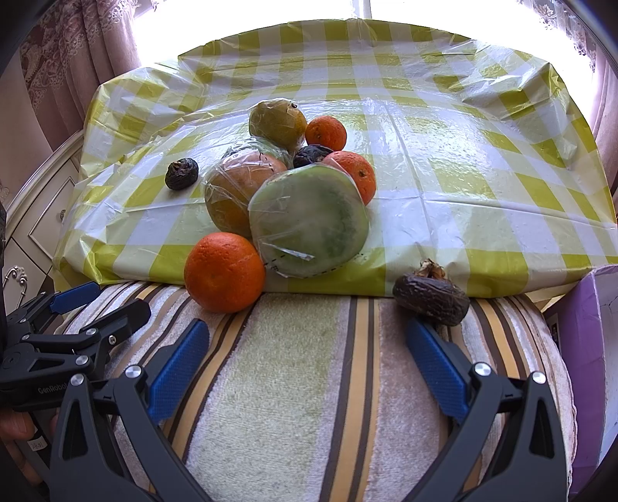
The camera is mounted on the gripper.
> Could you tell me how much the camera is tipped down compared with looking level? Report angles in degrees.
53°
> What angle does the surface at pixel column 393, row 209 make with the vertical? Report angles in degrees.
90°
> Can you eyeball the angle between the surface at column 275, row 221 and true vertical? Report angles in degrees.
48°
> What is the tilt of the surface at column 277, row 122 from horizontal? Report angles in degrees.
72°
